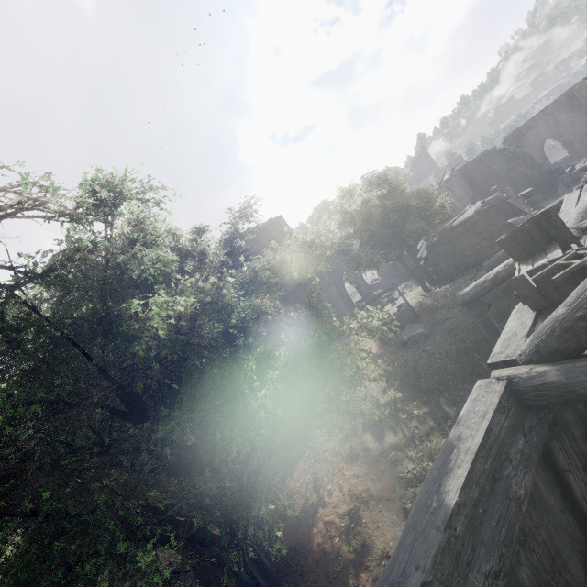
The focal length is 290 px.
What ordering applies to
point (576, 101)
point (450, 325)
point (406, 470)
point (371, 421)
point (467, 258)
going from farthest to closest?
point (576, 101), point (467, 258), point (450, 325), point (371, 421), point (406, 470)

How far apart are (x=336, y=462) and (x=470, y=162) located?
109 feet

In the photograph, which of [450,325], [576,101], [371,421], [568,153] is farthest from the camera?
[568,153]

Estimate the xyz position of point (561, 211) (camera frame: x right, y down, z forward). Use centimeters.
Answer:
(719, -220, 787)

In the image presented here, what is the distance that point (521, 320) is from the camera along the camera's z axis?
14.5ft

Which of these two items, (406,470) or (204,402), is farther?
(406,470)

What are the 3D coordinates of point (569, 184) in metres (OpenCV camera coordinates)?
(22.65, -8.93, 24.12)

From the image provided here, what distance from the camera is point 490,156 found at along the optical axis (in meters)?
28.8

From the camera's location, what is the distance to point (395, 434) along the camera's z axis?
24.8 ft

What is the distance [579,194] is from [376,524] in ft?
33.3

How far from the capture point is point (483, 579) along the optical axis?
2.27m

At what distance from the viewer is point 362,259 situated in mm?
15250

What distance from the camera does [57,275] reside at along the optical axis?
2.15 m

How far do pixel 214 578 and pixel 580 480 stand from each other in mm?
7297

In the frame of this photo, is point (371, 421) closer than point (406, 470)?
No

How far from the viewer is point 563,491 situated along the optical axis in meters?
3.50

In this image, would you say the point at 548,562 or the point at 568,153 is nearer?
the point at 548,562

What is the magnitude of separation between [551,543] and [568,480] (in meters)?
0.78

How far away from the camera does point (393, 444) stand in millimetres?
7324

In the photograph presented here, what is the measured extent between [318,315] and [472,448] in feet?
8.00

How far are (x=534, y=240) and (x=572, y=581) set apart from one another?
17.4 feet

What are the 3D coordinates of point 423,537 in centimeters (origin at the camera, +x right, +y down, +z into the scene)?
(103, 193, 233)

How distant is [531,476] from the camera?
2.94 m
